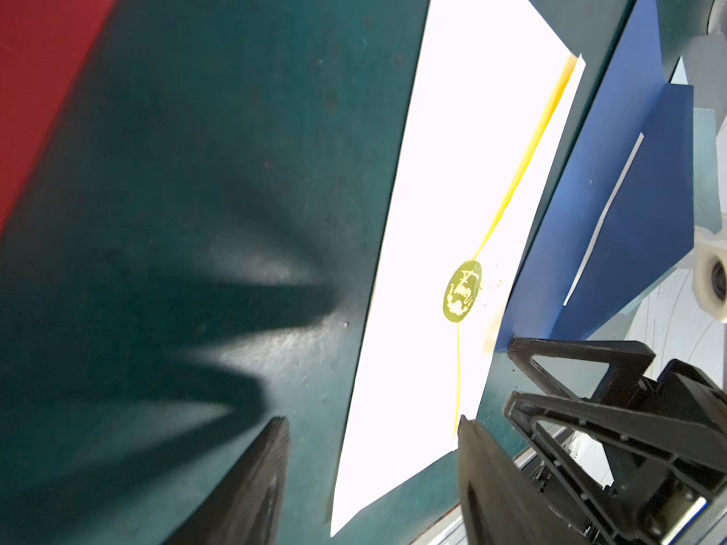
(1) Taking point [116, 489] as the reference, how far behind it is point [584, 218] in depth?
Solution: 13.3 centimeters
(2) For this image, determine the depth of point [586, 90].
Solution: 15.9 centimeters
(3) Along the camera's optical axis, how much farther is point [723, 209] than point [161, 271]?
Solution: 43.0 centimeters
(4) How far does point [492, 215] lie from the point of view of this shot?
Solution: 14.3 centimeters
(5) Range to point [671, 297]?
Solution: 54.8 centimeters
